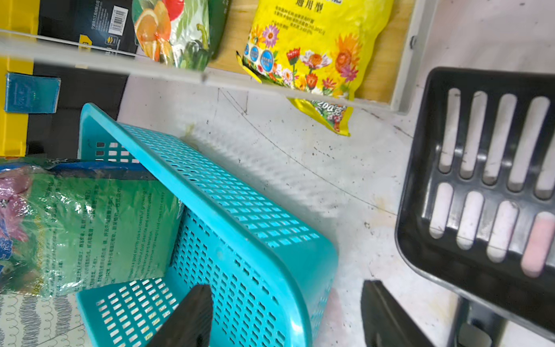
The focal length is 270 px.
What distance is the spot at pixel <413, 167> from the camera at (millimeters)? Reply in plain English.

Its depth is about 159 mm.

Report the depth value at the spot at pixel <39, 67>. Answer in millimeters. Reply in plain English.

Estimated at 378 mm.

what is distance between the spot at pixel <94, 212> and the spot at pixel <493, 247>
Answer in millimeters. Reply in plain English.

Around 352 mm.

Which is at less depth: the spot at pixel <493, 247> or the spot at pixel <89, 187>? Reply in plain English.

The spot at pixel <493, 247>, by the look of it.

What is the distance between the camera and the spot at pixel <59, 281> (millimeters)? Reply in plain English.

Approximately 312 mm.

How far off is the spot at pixel <527, 149> from whoever took this picture (millimeters)? Reply in plain English.

138 mm from the camera.

What distance separates the spot at pixel <94, 212> from the camera (millimeters)? Reply in plain English.

It's about 298 mm away.

